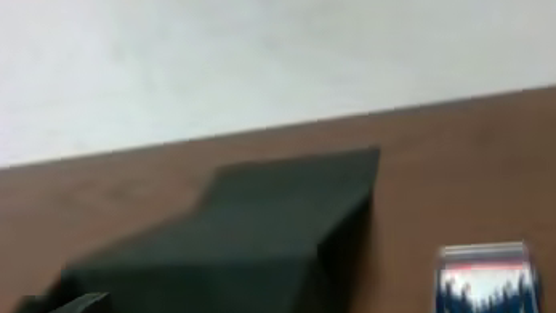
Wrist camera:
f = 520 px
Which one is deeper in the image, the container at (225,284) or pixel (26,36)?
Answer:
pixel (26,36)
